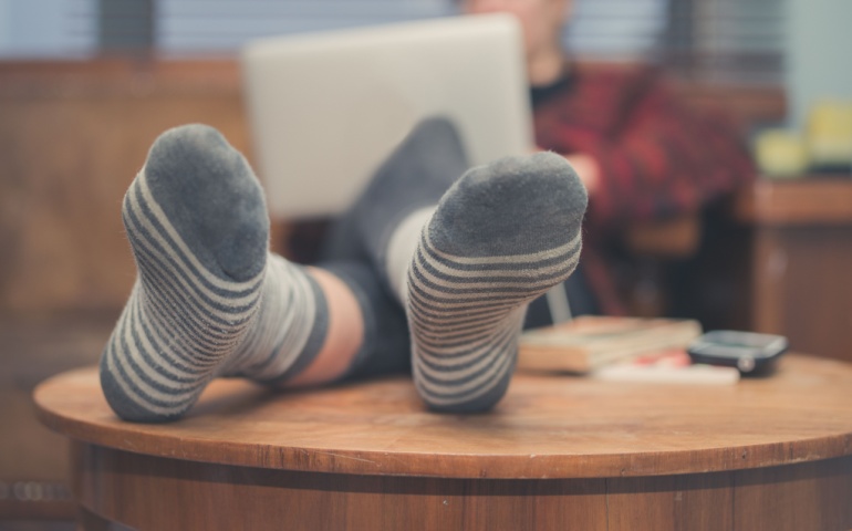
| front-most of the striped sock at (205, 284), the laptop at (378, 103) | The striped sock |
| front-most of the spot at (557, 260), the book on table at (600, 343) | The spot at (557, 260) |
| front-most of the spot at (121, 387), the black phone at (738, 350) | The spot at (121, 387) |
